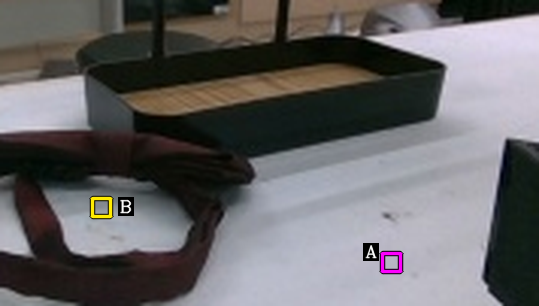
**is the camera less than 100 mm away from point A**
No

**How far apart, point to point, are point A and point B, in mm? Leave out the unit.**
121

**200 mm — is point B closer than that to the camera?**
No

